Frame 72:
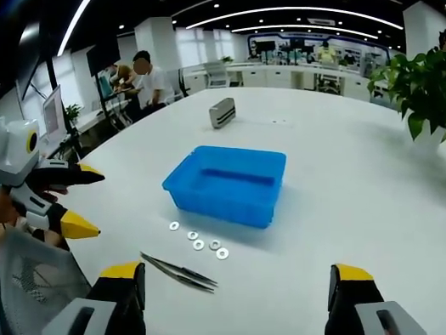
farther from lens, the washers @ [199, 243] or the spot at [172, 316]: The washers @ [199, 243]
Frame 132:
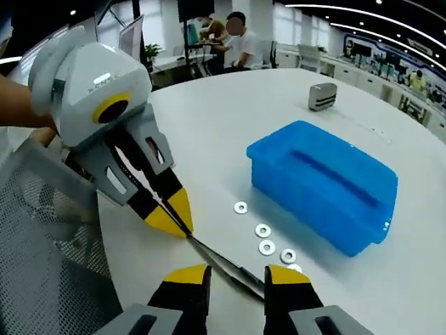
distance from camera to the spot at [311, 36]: 371.0 centimetres
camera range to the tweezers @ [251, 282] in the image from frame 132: 13.4 centimetres
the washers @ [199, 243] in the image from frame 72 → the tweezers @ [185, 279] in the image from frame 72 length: 5.6 centimetres
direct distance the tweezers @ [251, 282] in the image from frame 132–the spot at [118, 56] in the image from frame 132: 20.3 centimetres
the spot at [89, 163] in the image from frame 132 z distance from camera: 11.4 centimetres
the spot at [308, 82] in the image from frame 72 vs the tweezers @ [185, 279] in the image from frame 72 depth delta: 324.8 centimetres
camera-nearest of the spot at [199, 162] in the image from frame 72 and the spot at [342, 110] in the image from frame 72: The spot at [199, 162] in the image from frame 72
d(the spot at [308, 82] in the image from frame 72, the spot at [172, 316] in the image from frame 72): 439.3 centimetres
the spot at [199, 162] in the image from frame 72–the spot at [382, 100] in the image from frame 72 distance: 363.8 centimetres
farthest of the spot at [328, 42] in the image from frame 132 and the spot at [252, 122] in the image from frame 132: The spot at [328, 42] in the image from frame 132
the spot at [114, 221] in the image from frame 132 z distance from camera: 19.5 centimetres
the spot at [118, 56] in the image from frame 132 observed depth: 8.5 centimetres
